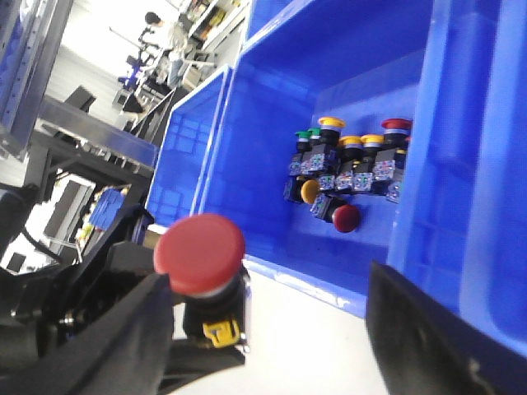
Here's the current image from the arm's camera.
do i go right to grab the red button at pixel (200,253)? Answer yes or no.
no
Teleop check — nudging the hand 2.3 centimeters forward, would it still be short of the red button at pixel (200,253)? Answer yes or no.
yes
